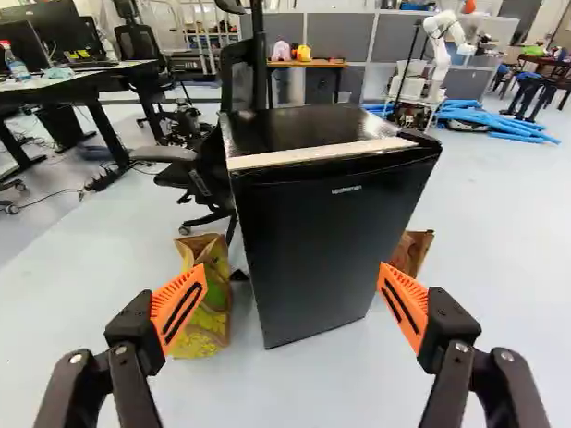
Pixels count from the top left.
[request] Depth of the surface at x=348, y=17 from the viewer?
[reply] About 247.3cm.
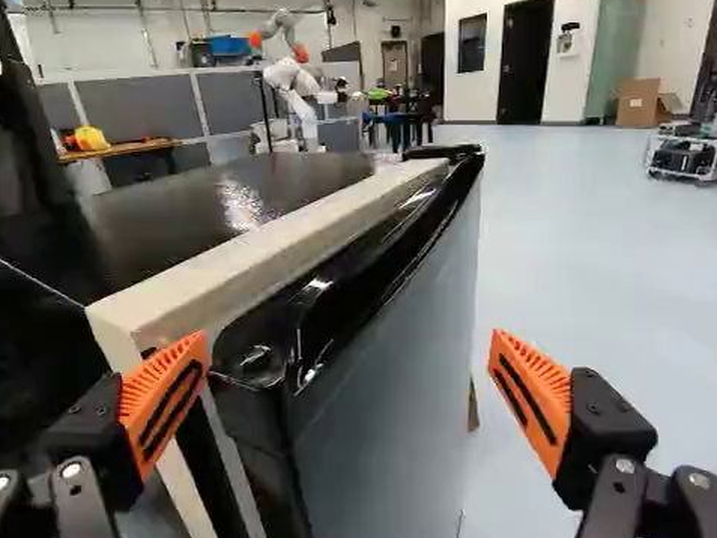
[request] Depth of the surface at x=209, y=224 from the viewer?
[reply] About 27.6cm.
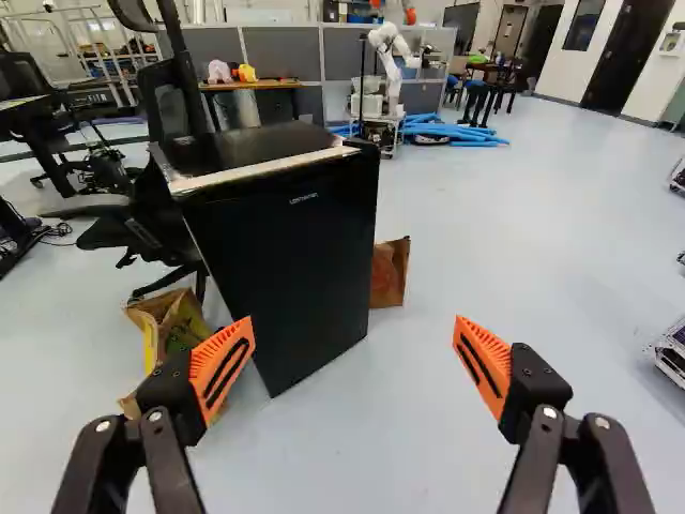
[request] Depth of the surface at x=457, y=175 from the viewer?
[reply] About 258.2cm.
